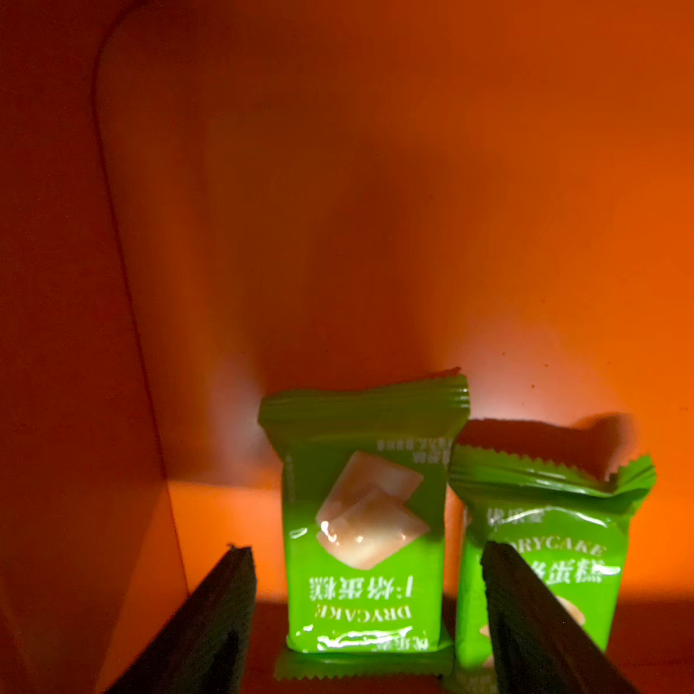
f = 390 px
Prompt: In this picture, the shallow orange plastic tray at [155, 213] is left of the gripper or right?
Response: Going by the photo, left.

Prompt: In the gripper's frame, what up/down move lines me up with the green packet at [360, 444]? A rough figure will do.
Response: It's 2 centimetres up.

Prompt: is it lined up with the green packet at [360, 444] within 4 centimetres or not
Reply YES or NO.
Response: YES

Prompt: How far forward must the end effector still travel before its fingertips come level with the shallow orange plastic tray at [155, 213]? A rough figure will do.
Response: 3 centimetres from the fingertips.

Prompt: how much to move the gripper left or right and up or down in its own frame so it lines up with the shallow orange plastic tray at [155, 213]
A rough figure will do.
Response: Move 5 centimetres left and 7 centimetres up.

